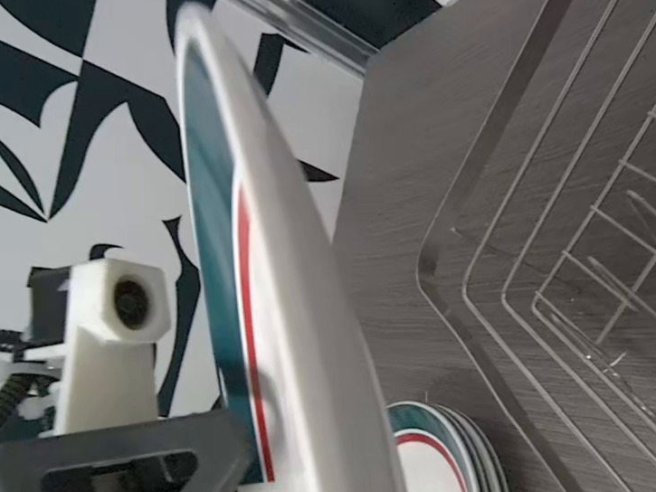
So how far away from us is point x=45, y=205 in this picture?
69.3cm
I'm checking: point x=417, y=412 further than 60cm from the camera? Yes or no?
No
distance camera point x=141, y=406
26.2cm
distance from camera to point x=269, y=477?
16.8cm
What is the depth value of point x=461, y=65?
61.0cm
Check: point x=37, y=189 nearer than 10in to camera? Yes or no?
No
